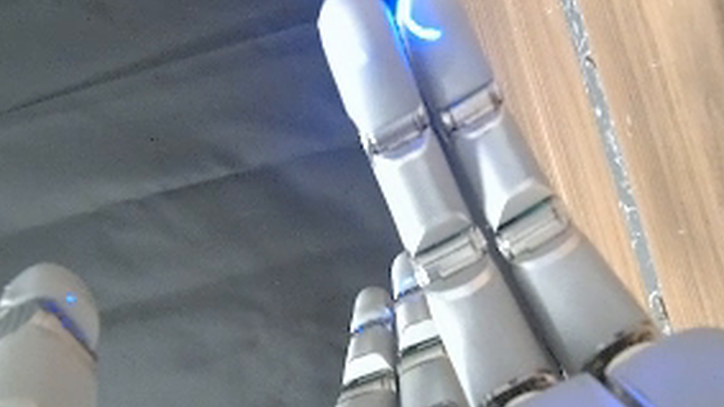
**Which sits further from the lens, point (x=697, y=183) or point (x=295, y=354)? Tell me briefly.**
The more distant is point (x=295, y=354).

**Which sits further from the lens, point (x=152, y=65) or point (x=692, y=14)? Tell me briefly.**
The more distant is point (x=152, y=65).

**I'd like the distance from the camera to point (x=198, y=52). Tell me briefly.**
Roughly 55.1 centimetres from the viewpoint.

